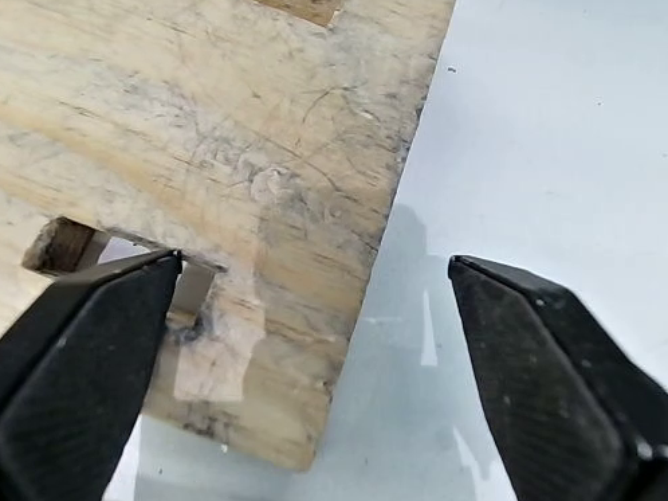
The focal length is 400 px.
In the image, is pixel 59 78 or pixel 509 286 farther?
pixel 59 78

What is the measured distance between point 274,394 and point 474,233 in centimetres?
8.2

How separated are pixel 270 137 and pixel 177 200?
28 mm

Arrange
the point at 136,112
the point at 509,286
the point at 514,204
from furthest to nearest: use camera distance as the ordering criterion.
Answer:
the point at 514,204 > the point at 136,112 > the point at 509,286

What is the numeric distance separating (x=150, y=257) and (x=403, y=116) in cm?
7.3

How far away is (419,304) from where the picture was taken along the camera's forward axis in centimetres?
12.2

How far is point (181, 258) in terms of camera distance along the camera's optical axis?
9.5cm

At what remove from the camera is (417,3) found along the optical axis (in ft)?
0.399

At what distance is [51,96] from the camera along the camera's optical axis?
100 mm

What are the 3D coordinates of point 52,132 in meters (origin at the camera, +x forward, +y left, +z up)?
(0.097, 0.069, 0.029)

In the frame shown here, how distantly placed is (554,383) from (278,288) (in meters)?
0.058

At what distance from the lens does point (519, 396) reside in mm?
69

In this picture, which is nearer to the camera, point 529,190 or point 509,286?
point 509,286

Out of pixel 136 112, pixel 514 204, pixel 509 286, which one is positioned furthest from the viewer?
pixel 514 204

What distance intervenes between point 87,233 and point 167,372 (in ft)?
0.134

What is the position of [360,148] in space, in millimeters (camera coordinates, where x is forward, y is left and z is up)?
(105, -7, 27)

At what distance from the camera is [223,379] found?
0.087 meters

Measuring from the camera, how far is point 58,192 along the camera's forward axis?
93mm

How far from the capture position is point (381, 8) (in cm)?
11.9

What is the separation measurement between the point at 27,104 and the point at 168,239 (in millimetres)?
50

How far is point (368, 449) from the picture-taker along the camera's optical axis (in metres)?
0.107

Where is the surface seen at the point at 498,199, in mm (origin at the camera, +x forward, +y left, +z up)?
(136, -55, 17)

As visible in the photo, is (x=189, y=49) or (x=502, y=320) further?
(x=189, y=49)
